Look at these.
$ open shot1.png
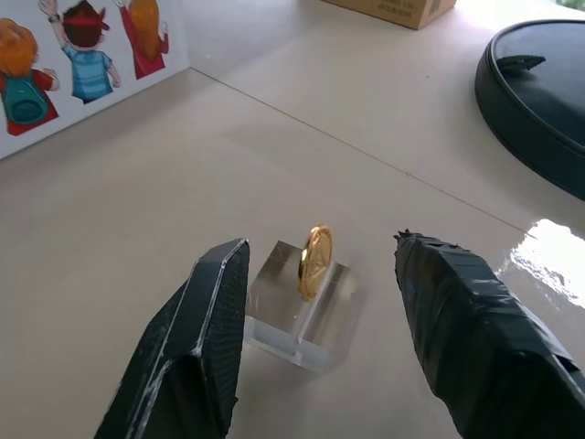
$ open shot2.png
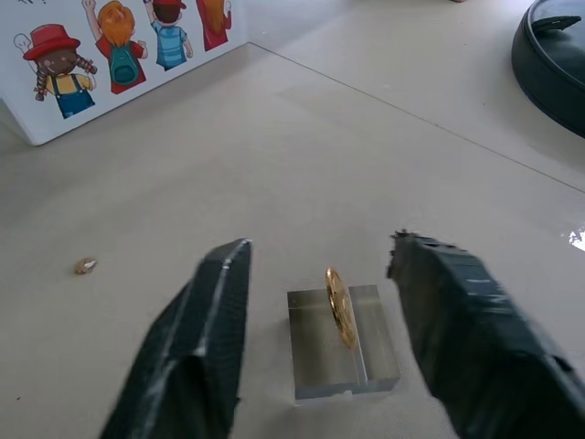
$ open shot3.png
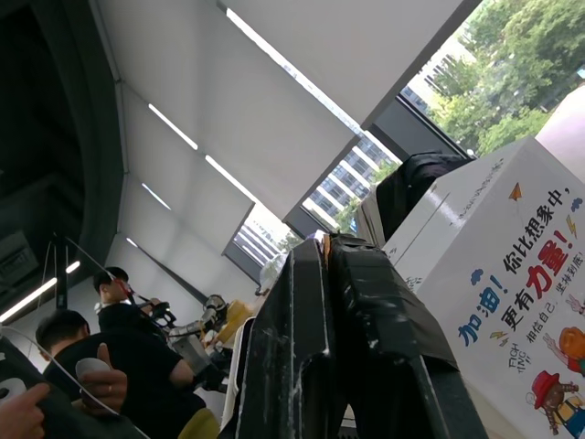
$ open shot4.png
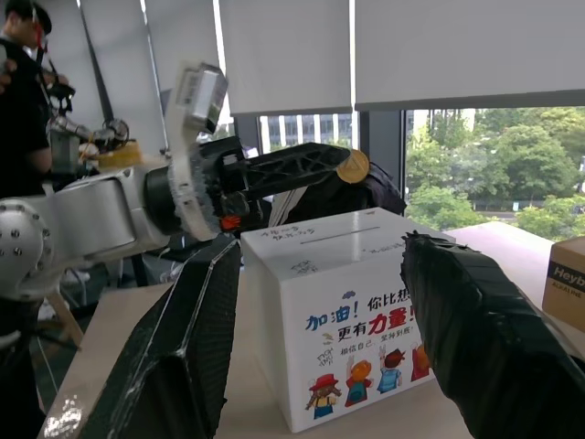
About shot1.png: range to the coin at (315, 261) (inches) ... 5
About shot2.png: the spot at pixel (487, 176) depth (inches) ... 7
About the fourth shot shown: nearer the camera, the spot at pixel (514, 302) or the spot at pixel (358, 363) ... spot at pixel (514, 302)
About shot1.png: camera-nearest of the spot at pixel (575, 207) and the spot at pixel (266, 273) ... spot at pixel (266, 273)
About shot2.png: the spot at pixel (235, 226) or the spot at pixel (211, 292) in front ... spot at pixel (211, 292)
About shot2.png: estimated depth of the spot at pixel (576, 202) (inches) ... 7
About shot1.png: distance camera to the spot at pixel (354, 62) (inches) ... 10
